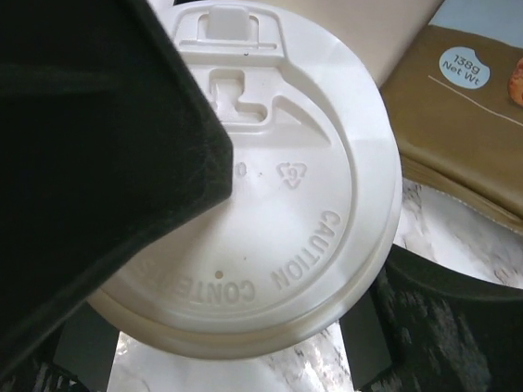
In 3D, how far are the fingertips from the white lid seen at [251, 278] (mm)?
75 mm.
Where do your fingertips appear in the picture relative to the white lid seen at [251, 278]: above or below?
Above.
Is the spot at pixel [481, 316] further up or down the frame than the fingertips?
Down.
